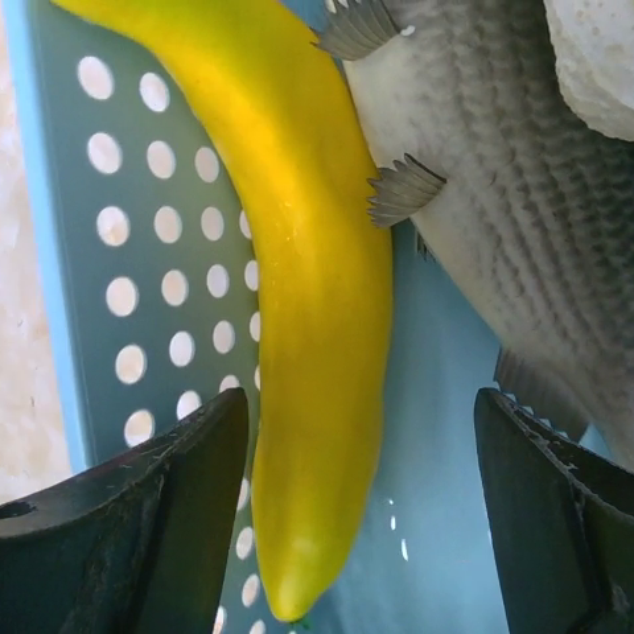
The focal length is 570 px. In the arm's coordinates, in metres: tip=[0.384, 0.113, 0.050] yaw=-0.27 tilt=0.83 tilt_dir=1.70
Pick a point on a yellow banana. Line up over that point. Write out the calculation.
Yellow banana: at (262, 85)
Spot straight below the gripper: (361, 399)
Gap right in the picture ≈ -0.013 m
Gap up in the picture ≈ 0.074 m
Picture right, in the arm's axes = (cos(yaw), sin(yaw)) = (cos(-0.27), sin(-0.27)) = (0.964, -0.267)
Picture up, in the arm's axes = (-sin(yaw), cos(yaw)) = (0.267, 0.964)
Move = gap right × picture right + gap up × picture up = -0.013 × (0.964, -0.267) + 0.074 × (0.267, 0.964) = (0.007, 0.075) m
Goal = tip + move = (0.384, 0.113) + (0.007, 0.075) = (0.391, 0.188) m
Distance to move = √(0.007² + 0.075²) = 0.075 m
Lined up to begin with (within 0.02 m)? 0.075 ≥ 0.02, so no
